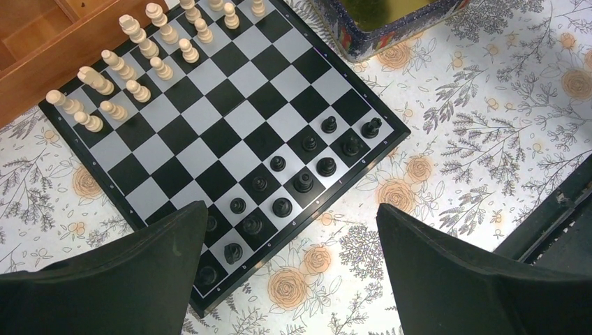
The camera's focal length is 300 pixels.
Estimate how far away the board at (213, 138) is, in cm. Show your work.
Physical size ~ 27.8 cm
Edge pixels: (120, 211), (330, 49)
Apparent size = sqrt((330 - 120)**2 + (211 - 49)**2) = 265 px
Depth = focal length * physical size / apparent size = 300 * 27.8 / 265 = 31.5 cm
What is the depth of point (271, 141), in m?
0.311
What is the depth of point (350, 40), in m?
0.316
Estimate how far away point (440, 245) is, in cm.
9.0
